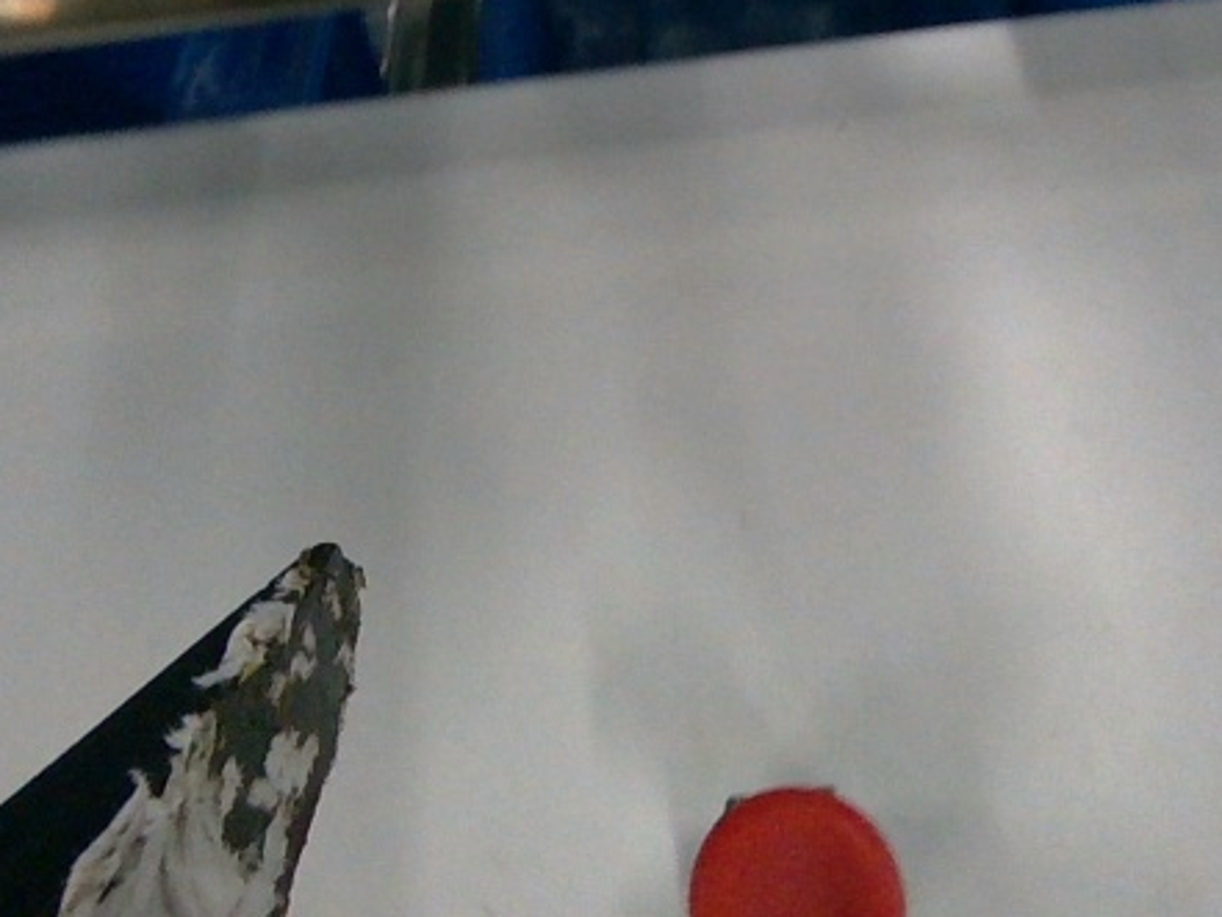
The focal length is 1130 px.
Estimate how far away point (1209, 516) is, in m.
0.297
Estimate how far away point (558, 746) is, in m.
0.275
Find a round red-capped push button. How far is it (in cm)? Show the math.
Position in the image: (793, 885)
Edges: (691, 875), (901, 875)
Apparent size = 901 - 691 = 210 px
Physical size ≈ 3.6 cm
Distance from the camera = focal length × physical size / apparent size = 1130 × 3.6 / 210 = 19.4 cm
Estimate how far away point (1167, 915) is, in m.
0.251
